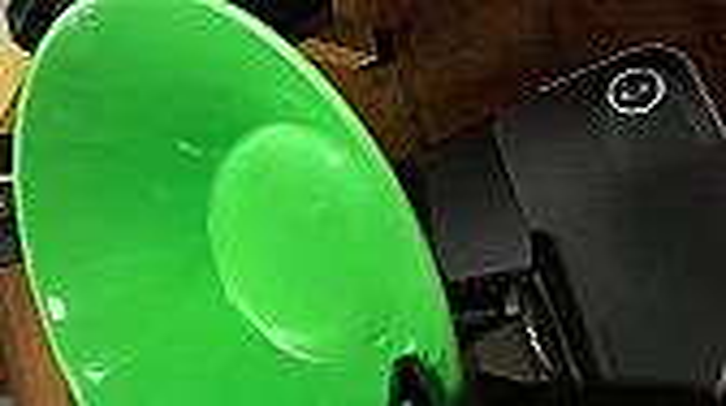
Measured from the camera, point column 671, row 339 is 451 mm away.
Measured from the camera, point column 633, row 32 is 683 mm away.
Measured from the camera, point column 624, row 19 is 688 mm away.
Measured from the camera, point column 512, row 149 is 552 mm away.
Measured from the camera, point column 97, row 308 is 173 mm away.
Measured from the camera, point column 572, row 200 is 506 mm away.
